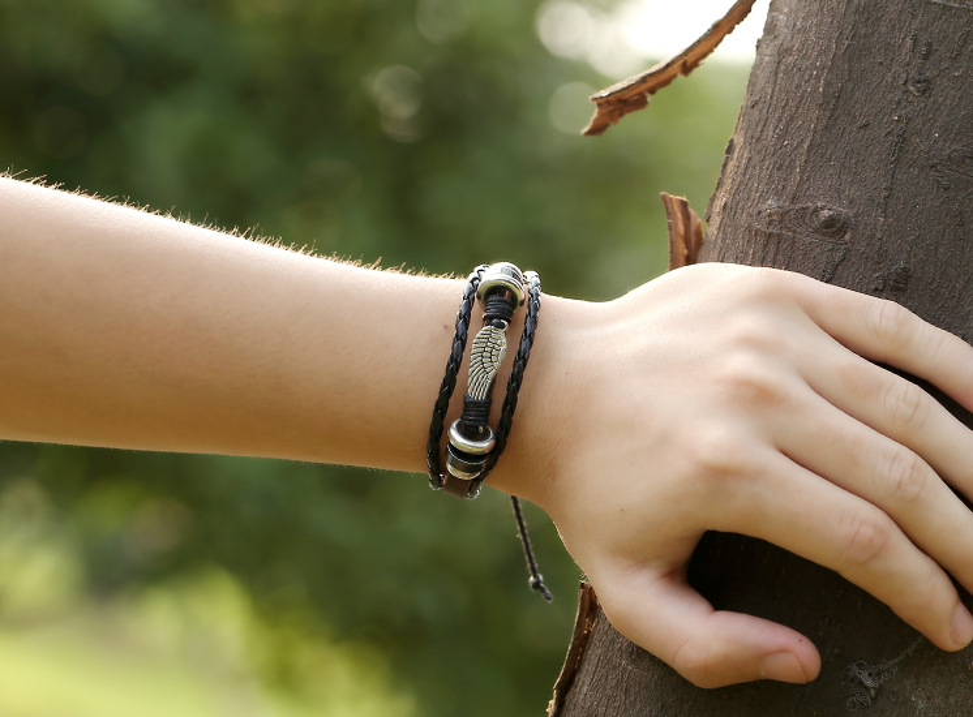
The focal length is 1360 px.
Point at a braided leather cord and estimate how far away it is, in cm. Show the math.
Pixel: (451, 378)
Edges: (431, 485), (478, 266)
Size in the image = √((478 - 431)² + (485 - 266)²) = 224 px
Actual size ≈ 5.7 cm
Distance from the camera = focal length × actual size / size in the image = 1360 × 5.7 / 224 = 34.6 cm
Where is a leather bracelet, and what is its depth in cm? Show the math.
Pixel: (481, 380)
Edges: (461, 497), (508, 262)
Size in the image = √((508 - 461)² + (497 - 262)²) = 240 px
Actual size ≈ 6.0 cm
Distance from the camera = focal length × actual size / size in the image = 1360 × 6.0 / 240 = 34.0 cm
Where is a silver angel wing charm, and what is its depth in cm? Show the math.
Pixel: (485, 360)
Edges: (476, 398), (494, 326)
Size in the image = √((494 - 476)² + (398 - 326)²) = 74 px
Actual size ≈ 1.9 cm
Distance from the camera = focal length × actual size / size in the image = 1360 × 1.9 / 74 = 34.9 cm
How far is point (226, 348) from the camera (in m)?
0.34
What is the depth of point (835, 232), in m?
0.34
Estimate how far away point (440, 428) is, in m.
0.34
